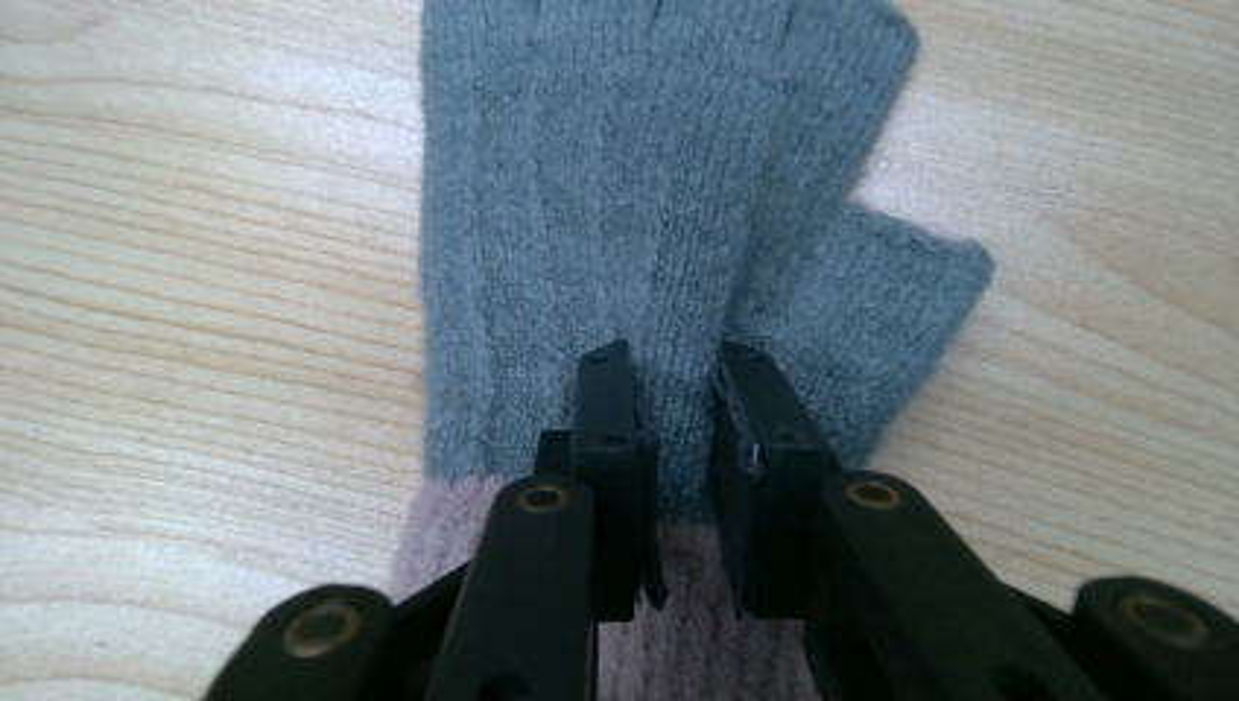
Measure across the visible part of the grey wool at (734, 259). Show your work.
Actual size ≈ 10.4 cm
Opposite edges: (422, 259), (986, 259)
Size in the image = 986 - 422 = 564 px
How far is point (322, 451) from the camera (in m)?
0.12
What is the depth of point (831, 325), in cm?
9.5
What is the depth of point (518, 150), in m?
0.10
